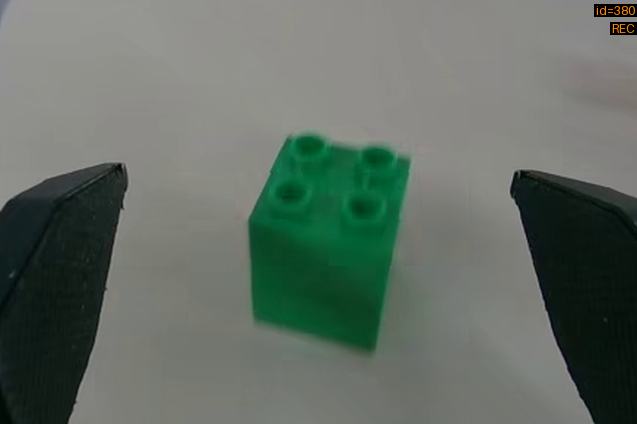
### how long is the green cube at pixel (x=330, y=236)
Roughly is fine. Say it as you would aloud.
five centimetres

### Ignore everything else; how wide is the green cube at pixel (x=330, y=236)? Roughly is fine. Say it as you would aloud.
three centimetres

